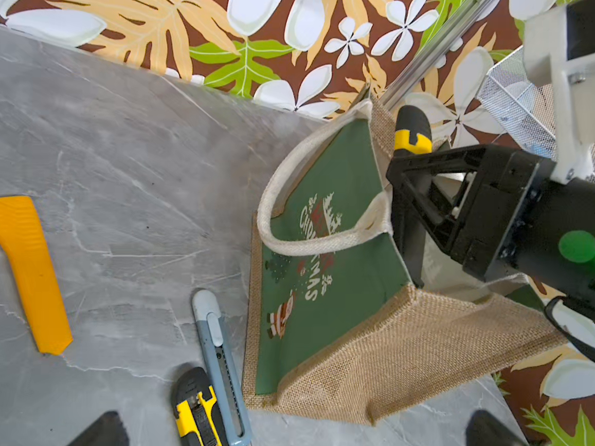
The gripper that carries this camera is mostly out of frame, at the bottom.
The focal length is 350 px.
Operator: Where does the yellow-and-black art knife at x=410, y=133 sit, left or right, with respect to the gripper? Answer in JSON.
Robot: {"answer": "right"}
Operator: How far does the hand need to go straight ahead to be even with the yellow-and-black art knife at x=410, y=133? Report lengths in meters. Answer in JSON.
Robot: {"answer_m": 0.207}
